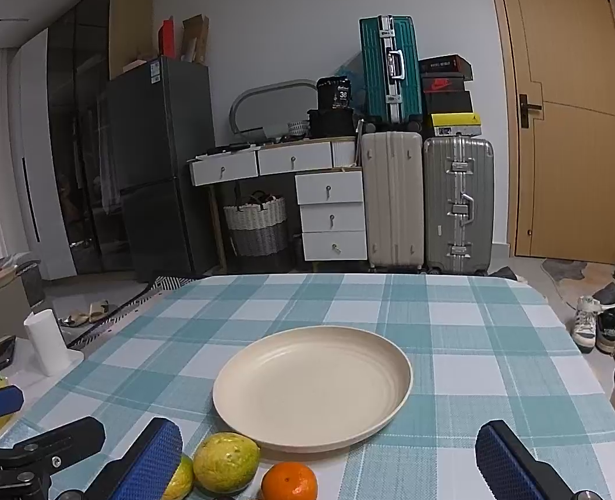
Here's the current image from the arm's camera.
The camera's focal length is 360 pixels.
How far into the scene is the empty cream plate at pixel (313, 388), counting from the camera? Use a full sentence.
The empty cream plate at pixel (313, 388) lies at roughly 0.34 metres from the camera.
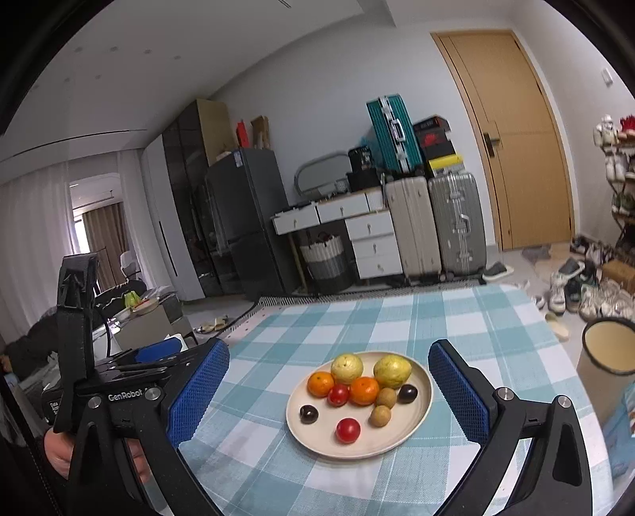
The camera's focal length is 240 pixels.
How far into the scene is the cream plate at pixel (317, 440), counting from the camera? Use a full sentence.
The cream plate at pixel (317, 440) lies at roughly 0.25 metres from the camera.
